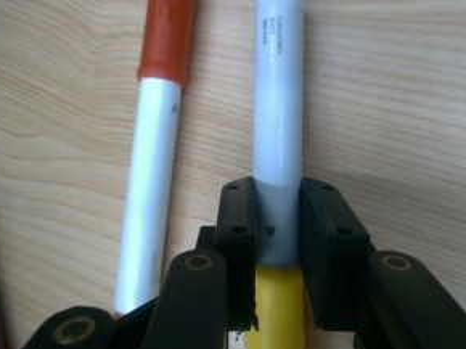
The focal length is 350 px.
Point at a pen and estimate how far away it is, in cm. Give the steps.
Pixel: (161, 18)
Endpoints: (132, 154), (171, 159)
Span in the image = sqrt((171 - 132)^2 + (159 - 154)^2) = 39 px
Actual span ≈ 1.4 cm
Depth = focal length * actual span / span in the image = 350 * 1.4 / 39 = 12.6 cm
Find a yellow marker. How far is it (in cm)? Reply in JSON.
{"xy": [273, 344], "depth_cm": 8.8}
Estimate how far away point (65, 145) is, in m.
0.147
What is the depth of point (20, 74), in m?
0.156
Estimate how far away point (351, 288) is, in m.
0.074
